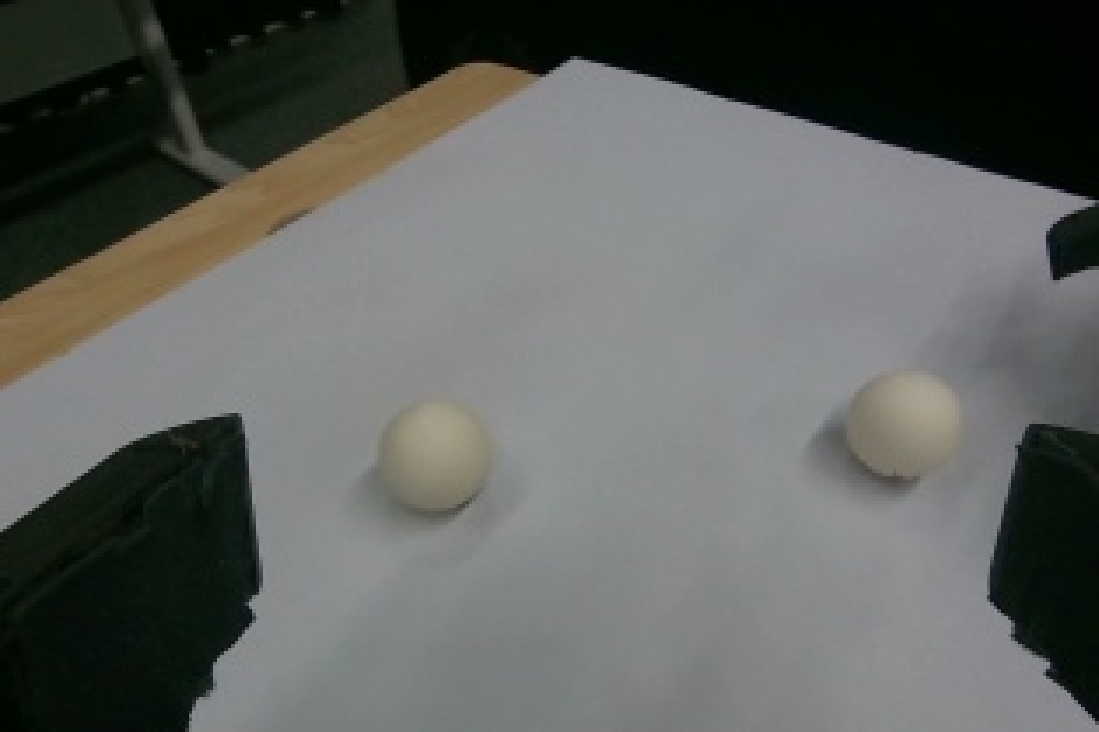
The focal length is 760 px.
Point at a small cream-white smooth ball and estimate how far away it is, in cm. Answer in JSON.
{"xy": [904, 404], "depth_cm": 26.5}
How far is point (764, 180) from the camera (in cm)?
43.6
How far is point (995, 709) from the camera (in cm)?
22.8
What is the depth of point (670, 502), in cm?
28.3
